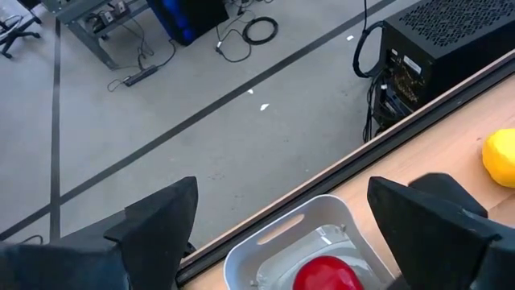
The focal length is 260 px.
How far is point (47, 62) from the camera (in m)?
2.743
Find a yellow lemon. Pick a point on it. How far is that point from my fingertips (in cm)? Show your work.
Where the fingertips would meet: pixel (283, 193), depth ≈ 11.0 cm
Yellow lemon: pixel (500, 144), depth ≈ 27.8 cm
Ahead = object depth − fingertip depth = 27.8 − 11.0 = 16.8 cm
Right of the fingertips ≈ 24.9 cm
Down from the fingertips ≈ -2.2 cm
Distance = √(ahead² + right² + down²) = √(16.8² + 24.9² + (-2.2)²) = 30.1 cm
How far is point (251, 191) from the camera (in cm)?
132.9
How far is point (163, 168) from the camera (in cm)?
156.5
